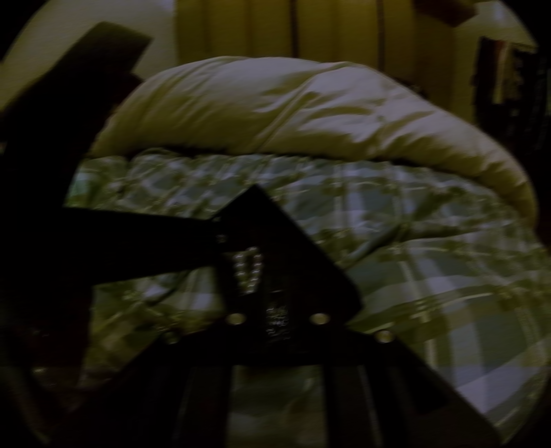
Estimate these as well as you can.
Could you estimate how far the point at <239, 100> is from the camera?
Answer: The photo places the point at <239, 100> at a depth of 49.0 centimeters.
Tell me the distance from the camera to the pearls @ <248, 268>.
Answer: From where the picture was taken, the pearls @ <248, 268> are about 20.5 centimeters away.
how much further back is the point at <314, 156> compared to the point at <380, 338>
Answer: The point at <314, 156> is more remote from the camera than the point at <380, 338> by 42.1 centimeters.
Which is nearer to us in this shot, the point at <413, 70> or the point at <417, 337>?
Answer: Out of the point at <413, 70> and the point at <417, 337>, closest to the camera is the point at <417, 337>.
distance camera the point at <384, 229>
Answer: From the viewpoint of this photo, the point at <384, 229> is 21.4 centimeters away.
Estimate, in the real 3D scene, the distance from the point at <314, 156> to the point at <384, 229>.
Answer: In the real scene, the point at <314, 156> and the point at <384, 229> are separated by 31.9 centimeters, point to point.
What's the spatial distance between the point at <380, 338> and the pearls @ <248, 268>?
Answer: The segment joining the point at <380, 338> and the pearls @ <248, 268> has a length of 15.6 centimeters.
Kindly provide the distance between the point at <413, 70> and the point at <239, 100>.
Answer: The actual distance between the point at <413, 70> and the point at <239, 100> is close to 191.2 centimeters.
